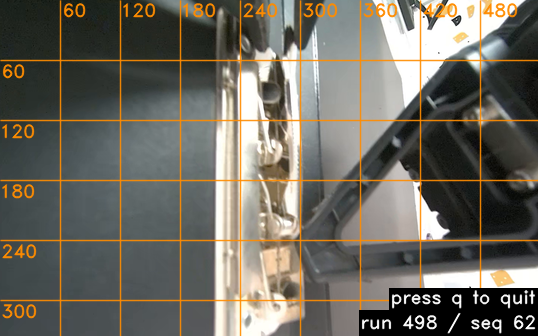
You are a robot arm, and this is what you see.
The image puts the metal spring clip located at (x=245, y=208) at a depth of 3 inches.
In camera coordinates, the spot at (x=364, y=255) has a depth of 3 inches.
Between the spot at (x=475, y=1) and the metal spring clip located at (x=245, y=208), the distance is 31 inches.
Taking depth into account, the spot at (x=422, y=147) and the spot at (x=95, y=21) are 4 inches apart.
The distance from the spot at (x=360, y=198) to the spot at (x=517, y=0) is 30 inches.
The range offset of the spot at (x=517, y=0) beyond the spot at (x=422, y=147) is 17 inches.
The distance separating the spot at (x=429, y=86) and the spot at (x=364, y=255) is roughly 2 inches.
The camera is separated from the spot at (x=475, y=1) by 23 inches.
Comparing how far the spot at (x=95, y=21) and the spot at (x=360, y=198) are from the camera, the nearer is the spot at (x=95, y=21).
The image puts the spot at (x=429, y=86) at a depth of 3 inches.
